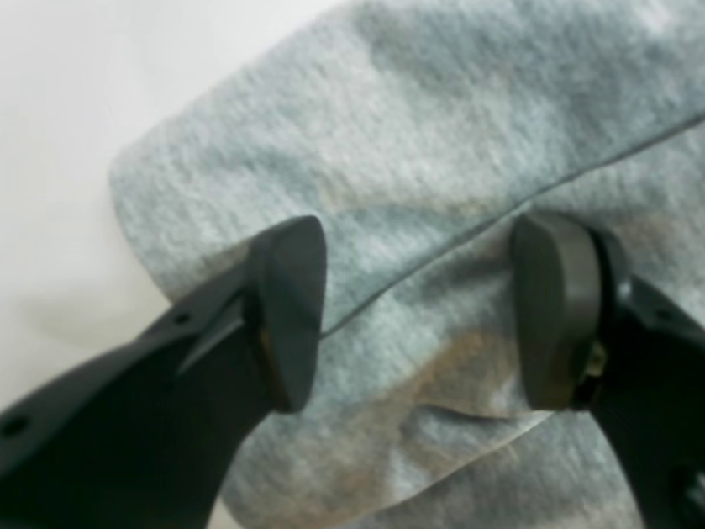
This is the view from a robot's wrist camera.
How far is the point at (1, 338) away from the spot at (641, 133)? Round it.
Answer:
about 0.26 metres
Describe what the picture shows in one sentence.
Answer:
A gripper with two dark fingers is positioned over a folded, rumpled grey cloth lying on a pale surface.
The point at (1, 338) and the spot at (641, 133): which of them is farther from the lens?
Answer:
the point at (1, 338)
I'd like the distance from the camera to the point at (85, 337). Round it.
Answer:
about 0.20 metres
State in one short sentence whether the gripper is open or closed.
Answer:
The gripper is open.
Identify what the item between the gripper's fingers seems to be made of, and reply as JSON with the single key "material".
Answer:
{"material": "fabric"}
